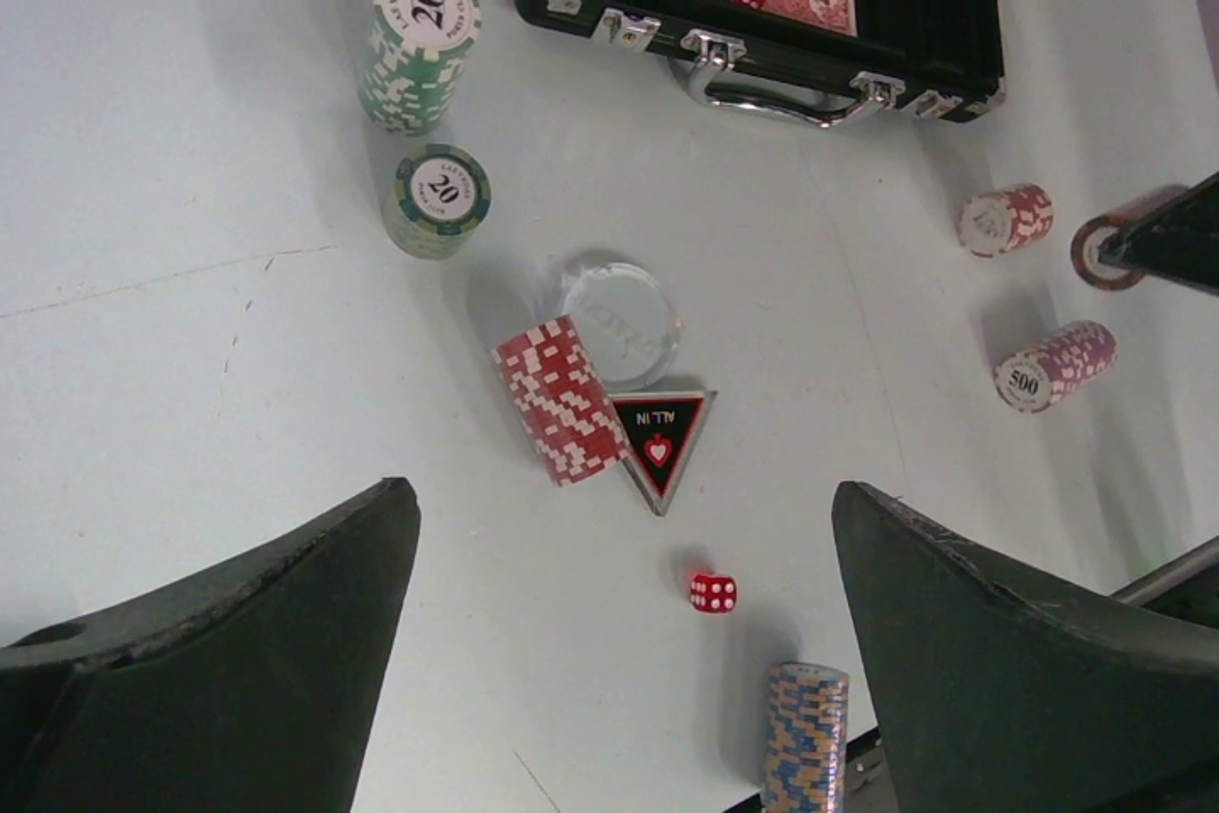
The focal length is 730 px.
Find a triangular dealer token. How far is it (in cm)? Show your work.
Pixel: (662, 415)
Opposite edges: (663, 394), (667, 507)
Span in the image = sqrt((667 - 663)^2 + (507 - 394)^2) = 113 px
Actual span ≈ 5.6 cm
Distance = focal length * actual span / span in the image = 730 * 5.6 / 113 = 36.2 cm
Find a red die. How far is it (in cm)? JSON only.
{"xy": [711, 588], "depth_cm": 35.9}
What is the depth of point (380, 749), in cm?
30.5
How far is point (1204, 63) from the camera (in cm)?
59.6
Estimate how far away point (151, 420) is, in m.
0.282
